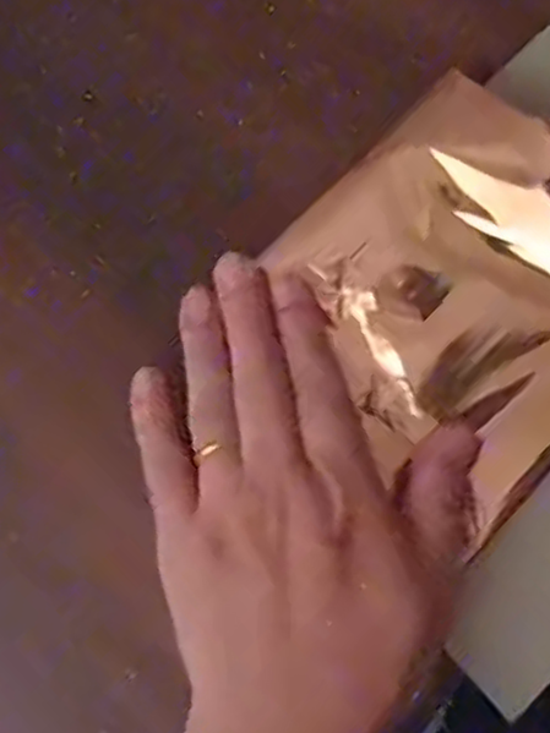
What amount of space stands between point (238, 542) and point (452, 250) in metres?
0.126

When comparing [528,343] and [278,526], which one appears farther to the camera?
[528,343]

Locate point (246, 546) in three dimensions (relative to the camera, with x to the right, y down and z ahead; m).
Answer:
(-0.008, 0.055, 0.267)

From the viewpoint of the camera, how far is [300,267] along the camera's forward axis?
12.12 inches

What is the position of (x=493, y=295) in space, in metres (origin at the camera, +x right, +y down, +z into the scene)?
(0.078, -0.025, 0.300)

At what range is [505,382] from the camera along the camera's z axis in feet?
0.983

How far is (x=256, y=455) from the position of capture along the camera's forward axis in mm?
278

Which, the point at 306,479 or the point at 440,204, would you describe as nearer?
the point at 306,479

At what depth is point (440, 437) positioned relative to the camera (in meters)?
0.299

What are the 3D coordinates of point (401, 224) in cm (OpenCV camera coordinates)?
(4.6, -5.1, 30.5)

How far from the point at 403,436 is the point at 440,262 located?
0.063 metres

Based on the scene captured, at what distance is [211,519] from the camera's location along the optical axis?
0.277 metres

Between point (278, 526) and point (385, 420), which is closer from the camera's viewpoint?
point (278, 526)

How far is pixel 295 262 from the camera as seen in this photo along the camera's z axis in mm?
308

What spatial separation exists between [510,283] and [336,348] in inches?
2.59

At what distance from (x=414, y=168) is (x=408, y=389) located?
0.262 ft

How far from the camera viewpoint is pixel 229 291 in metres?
0.299

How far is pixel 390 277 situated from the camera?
30.5cm

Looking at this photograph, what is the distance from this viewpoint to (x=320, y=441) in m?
0.277

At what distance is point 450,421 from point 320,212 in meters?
0.089
